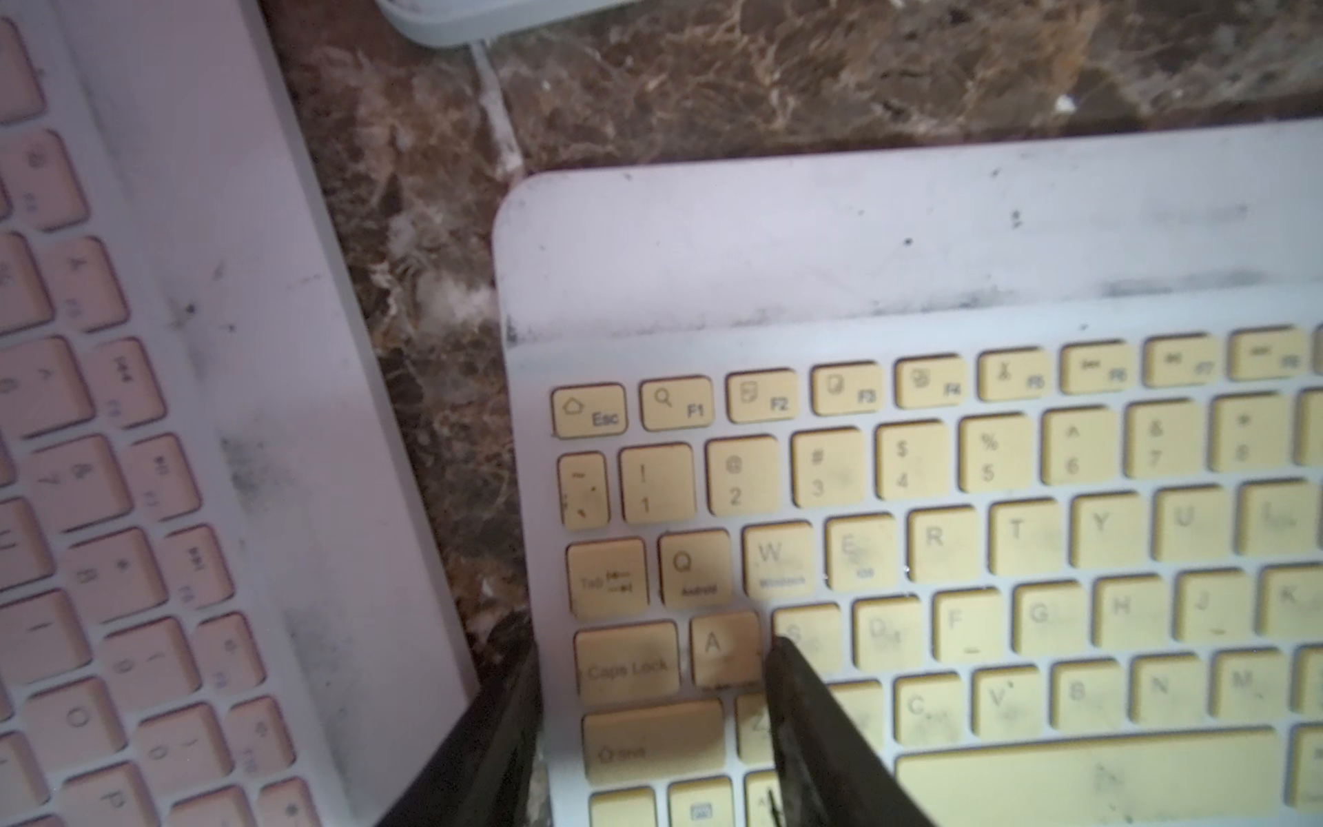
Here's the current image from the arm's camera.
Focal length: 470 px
* **line length the yellow keypad at (847, 386) to the yellow keyboard at (1013, 509) (millimetres):** 40
* **longest side of the yellow keypad at (847, 386) (millimetres):** 14
* **the yellow keypad at (847, 386) z distance from camera (millimetres):** 87
* **camera depth of the yellow keyboard (millimetres):** 89
